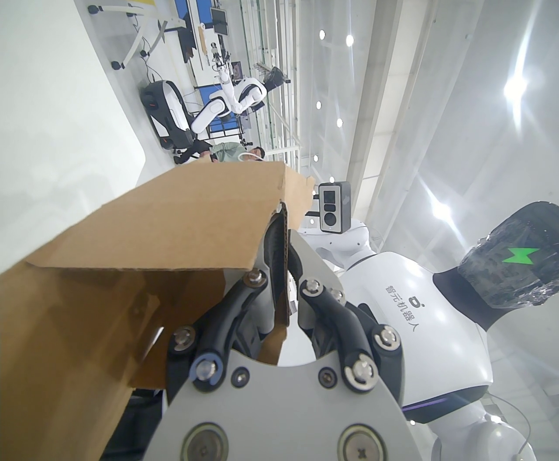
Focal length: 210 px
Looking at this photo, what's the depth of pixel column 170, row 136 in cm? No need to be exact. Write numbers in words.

Two hundred twenty-eight centimetres.

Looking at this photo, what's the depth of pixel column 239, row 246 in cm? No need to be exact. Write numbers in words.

Eight centimetres.

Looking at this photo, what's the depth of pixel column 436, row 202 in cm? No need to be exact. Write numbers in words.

Four hundred twenty-seven centimetres.

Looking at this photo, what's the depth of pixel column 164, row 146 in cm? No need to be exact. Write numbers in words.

Two hundred forty-eight centimetres.

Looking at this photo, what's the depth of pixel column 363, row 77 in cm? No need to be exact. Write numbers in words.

Four hundred thirty-eight centimetres.

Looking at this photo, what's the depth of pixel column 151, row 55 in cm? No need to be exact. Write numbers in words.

Two hundred thirty-nine centimetres.

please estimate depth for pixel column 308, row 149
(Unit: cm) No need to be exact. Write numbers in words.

Six hundred fifty-nine centimetres.

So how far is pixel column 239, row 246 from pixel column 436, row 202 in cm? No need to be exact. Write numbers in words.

Five hundred twenty-nine centimetres.

